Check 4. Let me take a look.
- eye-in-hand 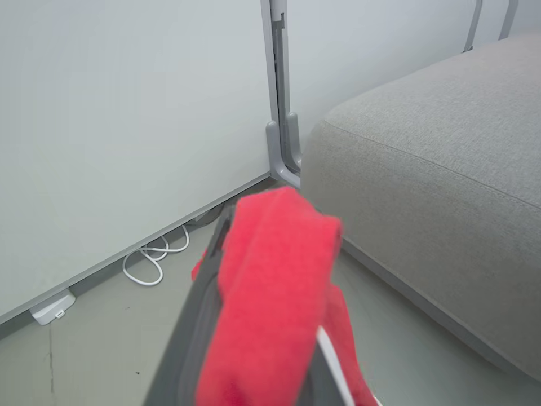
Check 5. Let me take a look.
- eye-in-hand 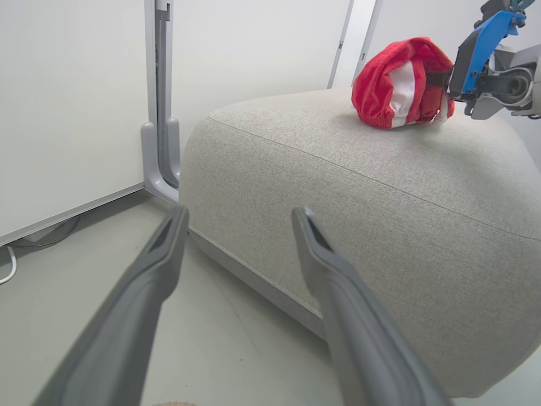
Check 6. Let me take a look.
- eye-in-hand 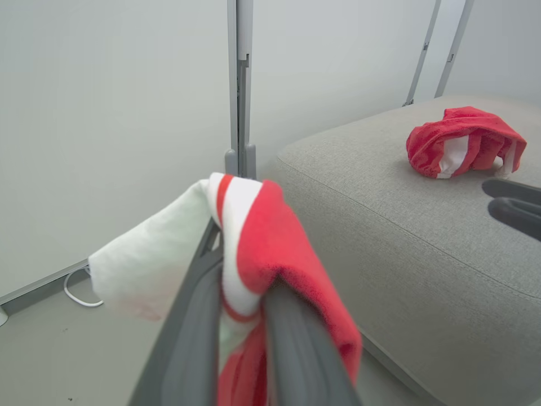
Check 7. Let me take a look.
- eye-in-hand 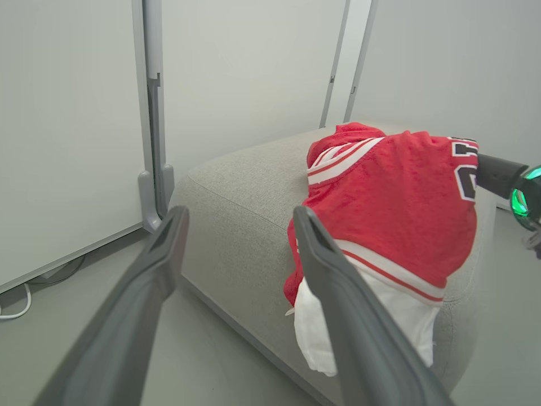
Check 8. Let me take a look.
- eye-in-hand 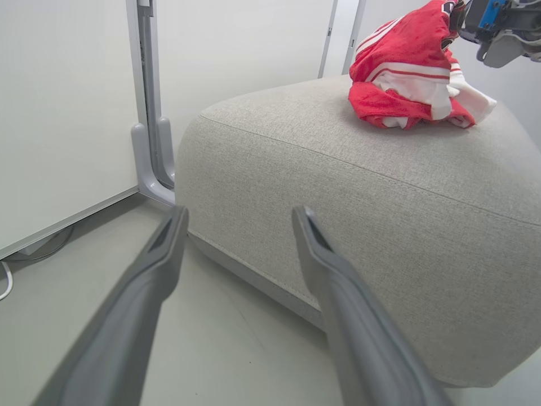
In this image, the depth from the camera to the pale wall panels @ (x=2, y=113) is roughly 393 mm.
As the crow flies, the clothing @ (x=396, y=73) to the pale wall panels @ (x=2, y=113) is 592 mm.
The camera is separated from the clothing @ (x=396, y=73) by 347 mm.
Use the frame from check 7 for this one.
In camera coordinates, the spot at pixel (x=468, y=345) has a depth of 339 mm.
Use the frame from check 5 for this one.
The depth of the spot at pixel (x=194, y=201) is 500 mm.
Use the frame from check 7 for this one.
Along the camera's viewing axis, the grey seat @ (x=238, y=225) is 453 mm out.
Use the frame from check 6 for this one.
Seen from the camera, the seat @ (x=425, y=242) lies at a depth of 389 mm.
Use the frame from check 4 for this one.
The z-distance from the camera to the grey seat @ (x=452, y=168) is 377 mm.
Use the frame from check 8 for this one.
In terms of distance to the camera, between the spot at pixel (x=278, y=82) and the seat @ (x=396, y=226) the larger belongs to the spot at pixel (x=278, y=82).
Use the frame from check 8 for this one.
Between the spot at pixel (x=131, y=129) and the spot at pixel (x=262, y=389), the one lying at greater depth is the spot at pixel (x=131, y=129).
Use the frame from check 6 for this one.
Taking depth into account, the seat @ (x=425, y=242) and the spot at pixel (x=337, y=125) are 856 mm apart.
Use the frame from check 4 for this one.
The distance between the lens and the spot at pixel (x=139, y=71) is 517 mm.
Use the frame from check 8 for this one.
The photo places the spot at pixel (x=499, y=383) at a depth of 470 mm.
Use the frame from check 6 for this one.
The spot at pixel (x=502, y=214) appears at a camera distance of 159 mm.
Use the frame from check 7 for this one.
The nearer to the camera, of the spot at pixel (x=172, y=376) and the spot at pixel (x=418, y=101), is the spot at pixel (x=172, y=376).
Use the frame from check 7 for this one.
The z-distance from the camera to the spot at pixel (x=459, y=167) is 195 mm.
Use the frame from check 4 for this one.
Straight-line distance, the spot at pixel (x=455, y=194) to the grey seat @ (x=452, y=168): 35 mm.
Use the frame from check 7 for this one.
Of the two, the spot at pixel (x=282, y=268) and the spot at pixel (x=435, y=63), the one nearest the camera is the spot at pixel (x=282, y=268).
